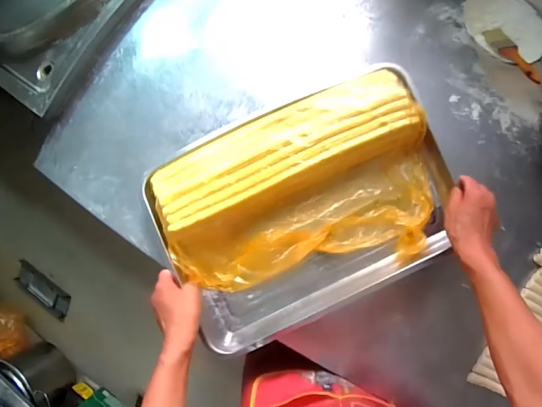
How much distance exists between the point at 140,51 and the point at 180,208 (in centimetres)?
35.3

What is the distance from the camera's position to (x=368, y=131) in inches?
23.18

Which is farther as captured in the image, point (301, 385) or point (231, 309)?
point (231, 309)

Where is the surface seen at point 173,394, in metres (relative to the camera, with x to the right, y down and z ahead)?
(-0.140, 0.234, 0.452)

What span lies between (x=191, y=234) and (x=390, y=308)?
38.1 centimetres

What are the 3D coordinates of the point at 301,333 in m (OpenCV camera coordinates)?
(0.049, 0.226, 0.652)

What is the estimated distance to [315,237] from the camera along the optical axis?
627 millimetres

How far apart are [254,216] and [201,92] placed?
257mm

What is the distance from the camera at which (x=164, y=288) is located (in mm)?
575

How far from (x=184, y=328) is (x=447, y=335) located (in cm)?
45.8

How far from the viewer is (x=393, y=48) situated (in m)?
0.676

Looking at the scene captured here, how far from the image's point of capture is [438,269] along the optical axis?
0.776 metres

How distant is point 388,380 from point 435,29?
0.681m

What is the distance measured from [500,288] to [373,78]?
1.287ft

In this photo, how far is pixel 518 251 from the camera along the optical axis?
61.0cm

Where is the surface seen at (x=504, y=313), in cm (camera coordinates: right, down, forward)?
(27.7, 12.7, 39.0)

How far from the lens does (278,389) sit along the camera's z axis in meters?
0.568

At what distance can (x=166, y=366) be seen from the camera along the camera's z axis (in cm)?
47.4

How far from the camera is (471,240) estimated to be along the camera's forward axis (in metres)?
0.478
